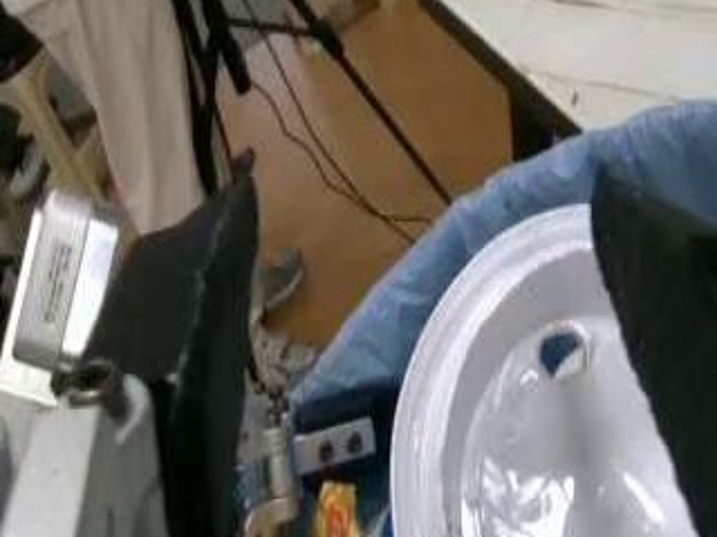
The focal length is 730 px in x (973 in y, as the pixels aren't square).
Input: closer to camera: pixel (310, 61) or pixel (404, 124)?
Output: Pixel (404, 124).
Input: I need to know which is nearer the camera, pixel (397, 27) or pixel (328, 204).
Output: Pixel (328, 204).
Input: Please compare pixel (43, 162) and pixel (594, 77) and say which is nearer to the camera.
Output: Pixel (594, 77).
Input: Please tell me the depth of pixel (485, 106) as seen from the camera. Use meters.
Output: Roughly 2.04 metres.
